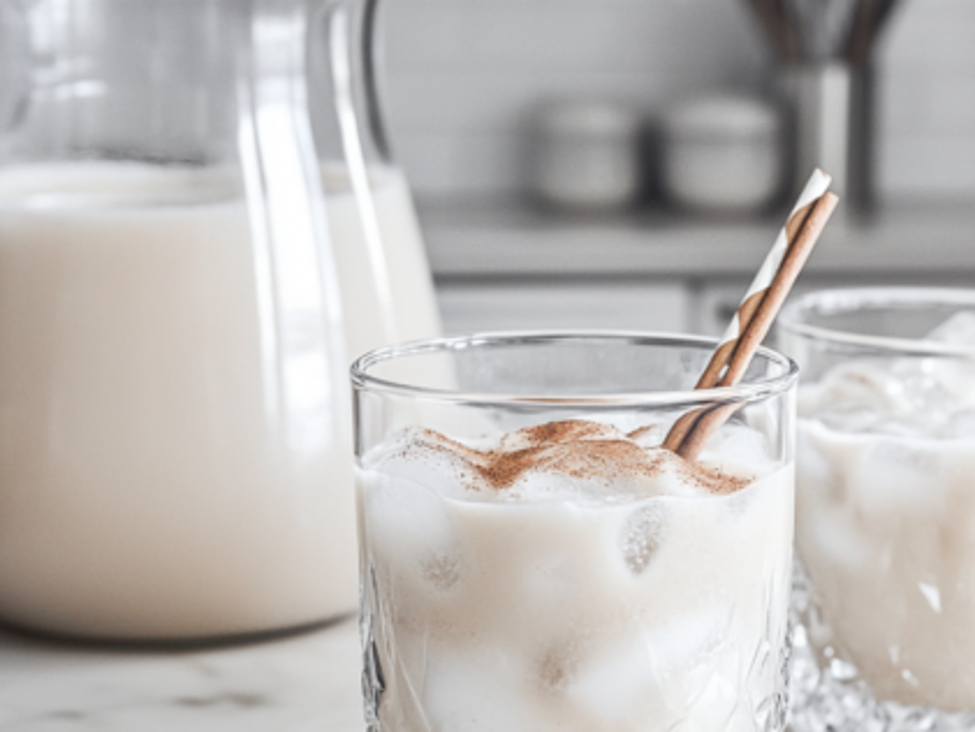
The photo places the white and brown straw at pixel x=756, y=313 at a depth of 46 centimetres.
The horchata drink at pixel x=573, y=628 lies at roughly 44 centimetres from the camera.
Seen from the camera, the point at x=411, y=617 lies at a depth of 45 centimetres.
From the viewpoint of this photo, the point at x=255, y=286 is 53 centimetres away.
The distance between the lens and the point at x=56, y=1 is 53 centimetres.
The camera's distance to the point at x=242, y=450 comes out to 53 centimetres.
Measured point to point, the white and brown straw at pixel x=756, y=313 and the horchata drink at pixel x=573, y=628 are 7 centimetres apart.
